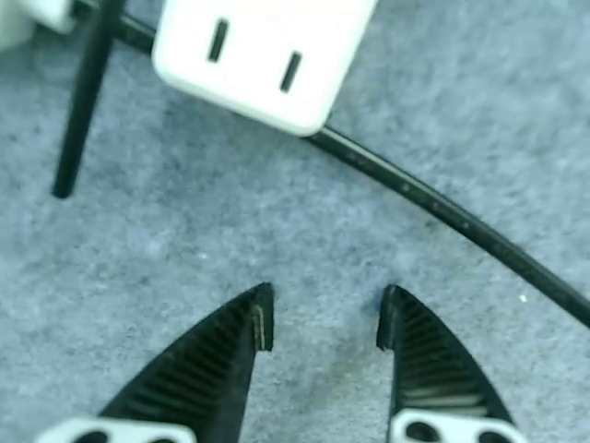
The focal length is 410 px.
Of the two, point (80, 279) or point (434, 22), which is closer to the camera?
point (434, 22)

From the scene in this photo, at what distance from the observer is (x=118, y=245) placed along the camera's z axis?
0.471 ft

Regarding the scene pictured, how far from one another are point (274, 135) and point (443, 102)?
0.049m

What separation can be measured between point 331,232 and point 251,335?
42 mm

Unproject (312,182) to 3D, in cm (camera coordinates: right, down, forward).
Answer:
(0.2, -1.3, 13.0)

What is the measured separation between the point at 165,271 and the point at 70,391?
0.257 feet

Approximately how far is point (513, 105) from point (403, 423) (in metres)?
0.088

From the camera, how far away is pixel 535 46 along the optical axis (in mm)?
108

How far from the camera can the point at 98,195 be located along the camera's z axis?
13.7cm

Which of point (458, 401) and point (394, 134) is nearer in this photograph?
point (458, 401)

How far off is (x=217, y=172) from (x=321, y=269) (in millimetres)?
48

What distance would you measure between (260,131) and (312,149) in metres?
0.017

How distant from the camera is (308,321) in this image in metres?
0.153

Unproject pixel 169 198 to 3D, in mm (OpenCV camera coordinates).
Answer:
(-45, -8, 135)

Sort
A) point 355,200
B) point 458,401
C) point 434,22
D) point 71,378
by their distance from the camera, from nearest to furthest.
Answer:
point 458,401
point 434,22
point 355,200
point 71,378

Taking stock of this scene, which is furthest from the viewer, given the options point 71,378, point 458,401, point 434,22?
point 71,378

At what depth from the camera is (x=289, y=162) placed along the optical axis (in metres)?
0.128

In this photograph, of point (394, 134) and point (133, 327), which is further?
point (133, 327)

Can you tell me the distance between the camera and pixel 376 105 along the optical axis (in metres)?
0.117

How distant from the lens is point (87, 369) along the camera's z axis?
0.554 feet

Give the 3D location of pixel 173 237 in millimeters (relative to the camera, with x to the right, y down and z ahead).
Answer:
(-45, 5, 141)

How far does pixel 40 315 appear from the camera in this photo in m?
0.159

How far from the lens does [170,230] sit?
0.140 m
